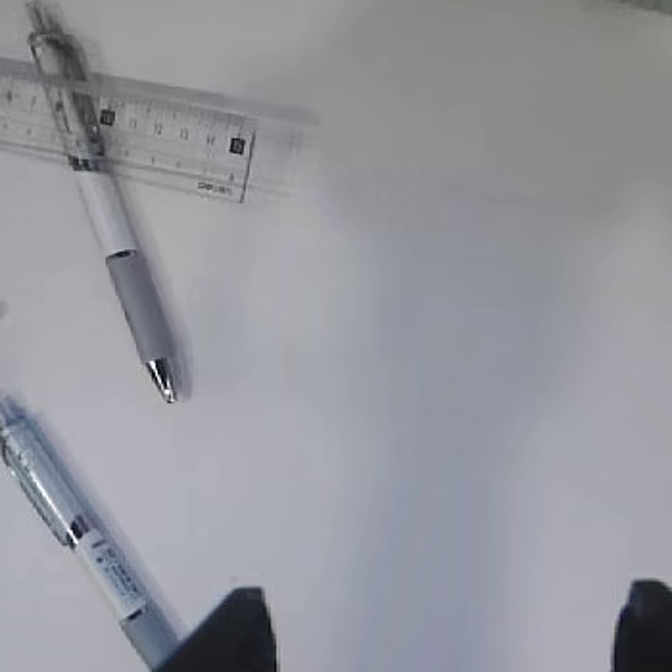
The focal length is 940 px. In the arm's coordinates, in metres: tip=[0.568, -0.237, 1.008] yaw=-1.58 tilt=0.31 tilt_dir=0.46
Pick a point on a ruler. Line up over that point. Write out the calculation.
Ruler: at (171, 137)
Going straight down, the gripper lands at: (511, 394)
Offset right in the image ≈ -0.117 m
Offset up in the image ≈ 0.088 m
Image right, in the arm's axes = (cos(yaw), sin(yaw)) = (cos(-1.58), sin(-1.58)) = (-0.009, -1.000)
Image up, in the arm's axes = (-sin(yaw), cos(yaw)) = (1.000, -0.009)
Move = offset right × image right + offset up × image up = -0.117 × (-0.009, -1.000) + 0.088 × (1.000, -0.009) = (0.089, 0.116) m
Goal = tip + move = (0.568, -0.237) + (0.089, 0.116) = (0.657, -0.121) m
Distance to move = √(0.089² + 0.116²) = 0.146 m
Lined up before the move (within 0.02 m)? 0.146 ≥ 0.02, so no
